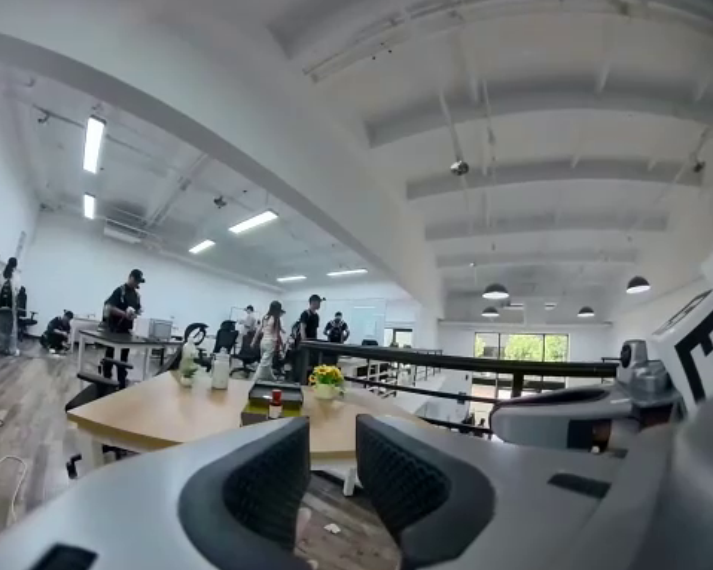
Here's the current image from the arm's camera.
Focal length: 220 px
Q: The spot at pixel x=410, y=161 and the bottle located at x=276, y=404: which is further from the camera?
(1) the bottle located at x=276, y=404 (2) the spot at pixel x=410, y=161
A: (2) the spot at pixel x=410, y=161
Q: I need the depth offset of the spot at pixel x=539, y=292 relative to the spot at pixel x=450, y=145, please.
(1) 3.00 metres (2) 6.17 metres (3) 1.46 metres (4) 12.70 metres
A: (1) 3.00 metres
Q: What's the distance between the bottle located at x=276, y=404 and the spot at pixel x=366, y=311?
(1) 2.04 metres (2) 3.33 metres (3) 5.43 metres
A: (3) 5.43 metres
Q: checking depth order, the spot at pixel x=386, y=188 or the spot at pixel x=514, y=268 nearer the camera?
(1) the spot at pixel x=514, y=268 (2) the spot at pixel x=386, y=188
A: (2) the spot at pixel x=386, y=188
